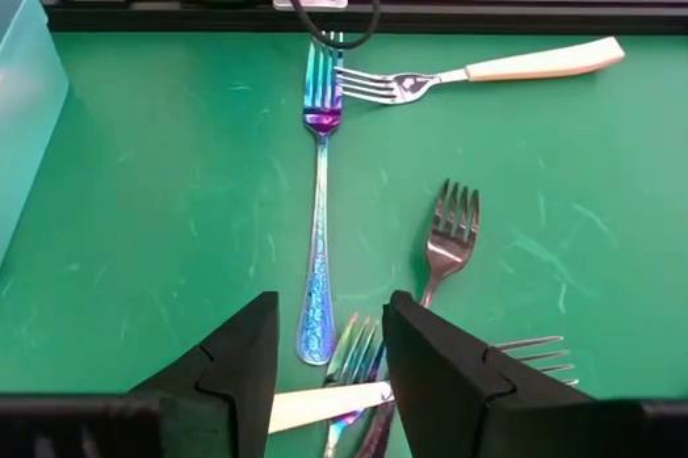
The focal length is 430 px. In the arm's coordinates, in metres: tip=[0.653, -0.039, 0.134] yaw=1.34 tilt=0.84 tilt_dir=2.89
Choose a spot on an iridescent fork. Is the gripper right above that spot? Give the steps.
Iridescent fork: at (317, 225)
Where the gripper would land: (305, 383)
Error right in the image ≈ 0.008 m
Error up in the image ≈ 0.088 m
Image right, in the arm's axes = (cos(yaw), sin(yaw)) = (cos(1.34), sin(1.34)) = (0.229, 0.973)
Image up, in the arm's axes = (-sin(yaw), cos(yaw)) = (-0.973, 0.229)
Move = error right * image right + error up * image up = 0.008 * (0.229, 0.973) + 0.088 * (-0.973, 0.229) = (-0.084, 0.028) m
Goal = tip + move = (0.653, -0.039) + (-0.084, 0.028) = (0.569, -0.011) m
Distance to move = sqrt((-0.084)^2 + 0.028^2) = 0.089 m
Lined up (within 0.02 m)? 0.089 >= 0.02, so no
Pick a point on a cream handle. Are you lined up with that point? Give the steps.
Cream handle: at (317, 407)
Where the gripper would land: (305, 383)
Error right in the image ≈ 0.006 m
Error up in the image ≈ -0.011 m
Image right, in the arm's axes = (cos(yaw), sin(yaw)) = (cos(1.34), sin(1.34)) = (0.229, 0.973)
Image up, in the arm's axes = (-sin(yaw), cos(yaw)) = (-0.973, 0.229)
Move = error right * image right + error up * image up = 0.006 * (0.229, 0.973) + (-0.011) * (-0.973, 0.229) = (0.012, 0.003) m
Goal = tip + move = (0.653, -0.039) + (0.012, 0.003) = (0.665, -0.036) m
Distance to move = sqrt(0.012^2 + 0.003^2) = 0.012 m
Lined up (within 0.02 m)? 0.012 < 0.02, so yes
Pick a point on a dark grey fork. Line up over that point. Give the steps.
Dark grey fork: at (451, 236)
Where the gripper would land: (305, 383)
Error right in the image ≈ 0.081 m
Error up in the image ≈ 0.076 m
Image right, in the arm's axes = (cos(yaw), sin(yaw)) = (cos(1.34), sin(1.34)) = (0.229, 0.973)
Image up, in the arm's axes = (-sin(yaw), cos(yaw)) = (-0.973, 0.229)
Move = error right * image right + error up * image up = 0.081 * (0.229, 0.973) + 0.076 * (-0.973, 0.229) = (-0.055, 0.096) m
Goal = tip + move = (0.653, -0.039) + (-0.055, 0.096) = (0.598, 0.057) m
Distance to move = sqrt((-0.055)^2 + 0.096^2) = 0.111 m
Lined up to begin with (within 0.02 m)? 0.111 >= 0.02, so no
